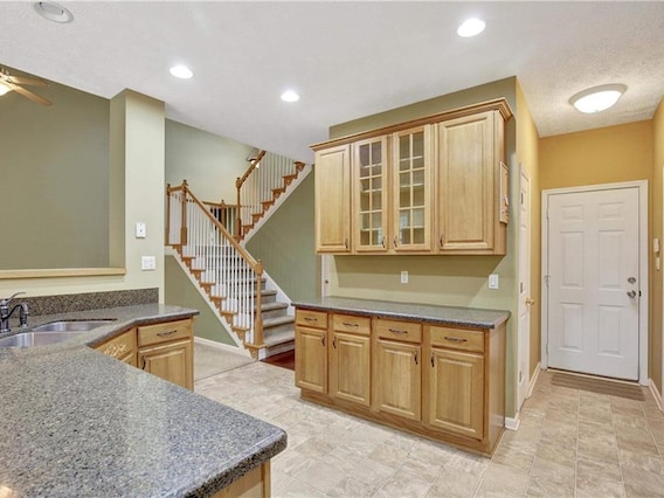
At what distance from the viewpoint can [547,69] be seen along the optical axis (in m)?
2.69

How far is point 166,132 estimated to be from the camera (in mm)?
6429

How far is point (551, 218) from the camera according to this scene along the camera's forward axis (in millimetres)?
4203

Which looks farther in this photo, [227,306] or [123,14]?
[227,306]

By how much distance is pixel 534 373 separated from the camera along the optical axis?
3899mm

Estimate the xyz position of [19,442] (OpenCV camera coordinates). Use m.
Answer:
(-0.71, 0.44, 0.78)

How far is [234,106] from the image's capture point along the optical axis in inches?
132

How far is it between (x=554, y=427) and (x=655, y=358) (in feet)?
5.44

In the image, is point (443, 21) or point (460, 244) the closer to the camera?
point (443, 21)

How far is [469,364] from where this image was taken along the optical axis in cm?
242

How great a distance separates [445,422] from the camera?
98.8 inches

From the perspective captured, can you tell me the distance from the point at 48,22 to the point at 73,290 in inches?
68.6

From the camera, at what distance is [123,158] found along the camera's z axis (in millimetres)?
2927

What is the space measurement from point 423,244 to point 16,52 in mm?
3260

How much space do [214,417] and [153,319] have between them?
169 centimetres

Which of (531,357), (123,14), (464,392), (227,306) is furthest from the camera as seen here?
(227,306)

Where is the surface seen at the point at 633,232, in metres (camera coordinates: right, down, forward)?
(3.11, -0.18, 3.83)

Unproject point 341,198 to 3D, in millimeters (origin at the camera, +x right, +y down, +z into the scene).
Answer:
(90, -486, 3420)

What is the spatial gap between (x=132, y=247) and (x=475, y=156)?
285 cm

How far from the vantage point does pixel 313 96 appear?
3.15 metres

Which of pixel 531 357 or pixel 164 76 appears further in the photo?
pixel 531 357

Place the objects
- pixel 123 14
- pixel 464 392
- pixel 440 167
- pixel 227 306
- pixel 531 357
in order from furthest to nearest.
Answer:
1. pixel 227 306
2. pixel 531 357
3. pixel 440 167
4. pixel 464 392
5. pixel 123 14

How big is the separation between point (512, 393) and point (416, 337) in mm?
958
